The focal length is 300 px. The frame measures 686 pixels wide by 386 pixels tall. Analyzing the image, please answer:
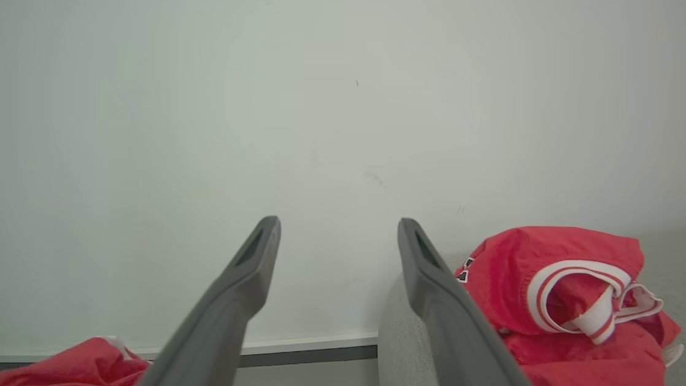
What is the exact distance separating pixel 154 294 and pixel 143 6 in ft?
1.766

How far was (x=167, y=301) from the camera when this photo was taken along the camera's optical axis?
0.621m

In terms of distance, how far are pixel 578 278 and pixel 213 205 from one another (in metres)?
0.545

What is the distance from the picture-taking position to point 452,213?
0.569 m

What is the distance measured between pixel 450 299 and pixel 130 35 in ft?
1.973

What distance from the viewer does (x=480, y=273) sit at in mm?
255

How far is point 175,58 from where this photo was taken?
0.477 m

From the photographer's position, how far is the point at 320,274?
608mm

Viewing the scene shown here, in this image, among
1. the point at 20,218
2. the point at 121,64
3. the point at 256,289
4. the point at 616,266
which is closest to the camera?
the point at 256,289

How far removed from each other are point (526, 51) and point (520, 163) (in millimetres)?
186

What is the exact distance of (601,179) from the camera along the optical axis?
1.787 feet

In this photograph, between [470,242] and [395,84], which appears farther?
[470,242]

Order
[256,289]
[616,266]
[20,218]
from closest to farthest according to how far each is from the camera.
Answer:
[256,289] < [616,266] < [20,218]

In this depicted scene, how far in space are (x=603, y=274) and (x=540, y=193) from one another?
1.292ft

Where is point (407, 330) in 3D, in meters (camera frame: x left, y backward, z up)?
(-0.077, -0.348, -0.166)

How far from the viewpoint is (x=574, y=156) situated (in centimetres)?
53.2

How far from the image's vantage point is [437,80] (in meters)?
0.494

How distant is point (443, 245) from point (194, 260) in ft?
1.653

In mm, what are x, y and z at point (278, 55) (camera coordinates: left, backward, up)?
(103, -479, 218)

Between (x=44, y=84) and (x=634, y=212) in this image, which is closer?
(x=44, y=84)

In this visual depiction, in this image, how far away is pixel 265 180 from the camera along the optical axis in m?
0.542

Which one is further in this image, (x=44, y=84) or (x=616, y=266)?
(x=44, y=84)

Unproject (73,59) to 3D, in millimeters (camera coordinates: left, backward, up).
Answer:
(440, -472, 220)
